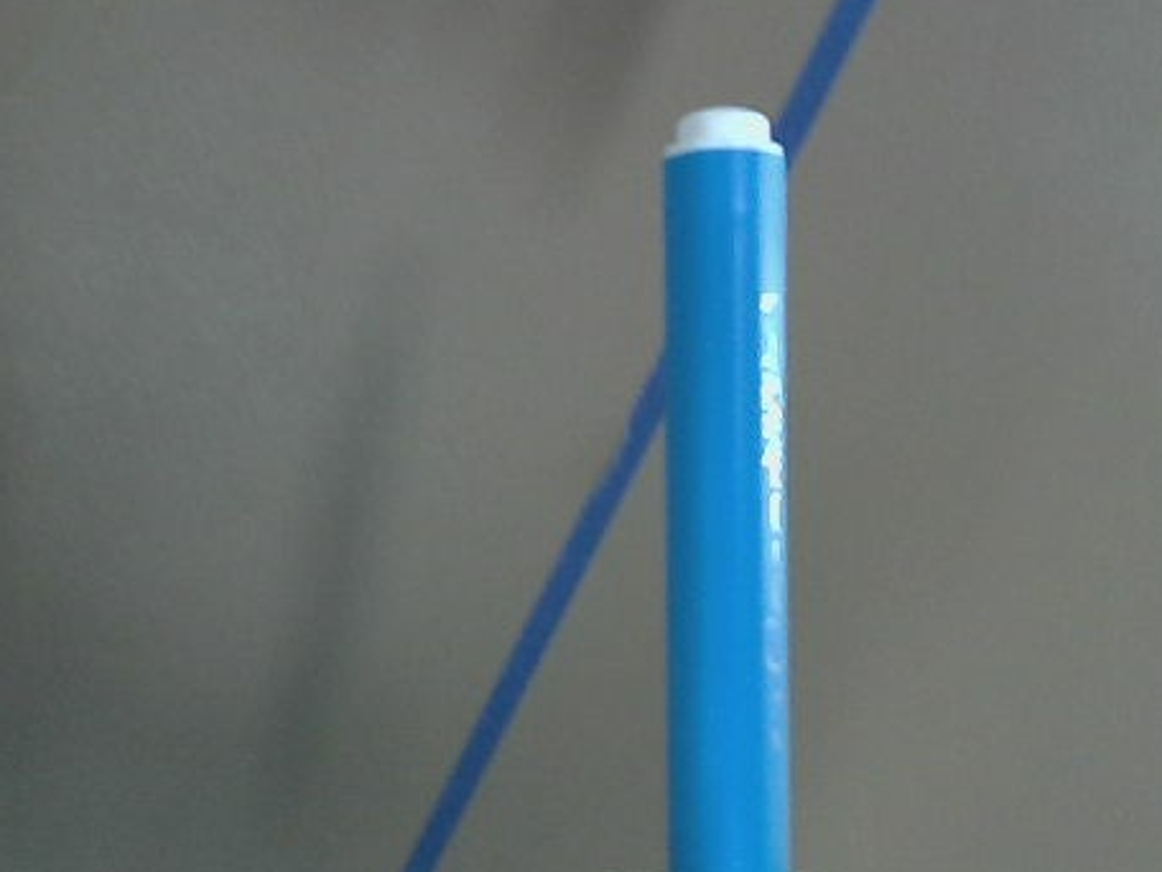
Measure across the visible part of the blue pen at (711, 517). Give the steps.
Real span ≈ 1.5 cm
Endpoints: (669, 517), (786, 517)
Apparent span = 786 - 669 = 117 px
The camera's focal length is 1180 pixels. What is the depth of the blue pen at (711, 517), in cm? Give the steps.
Distance from the camera = focal length · real span / apparent span = 1180 · 1.5 / 117 = 15.1 cm
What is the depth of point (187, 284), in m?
0.27
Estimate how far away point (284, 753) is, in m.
0.33
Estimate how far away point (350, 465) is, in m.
0.30
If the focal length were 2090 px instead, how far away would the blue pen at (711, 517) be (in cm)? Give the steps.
Distance from the camera = focal length · real span / apparent span = 2090 · 1.5 / 117 = 26.8 cm
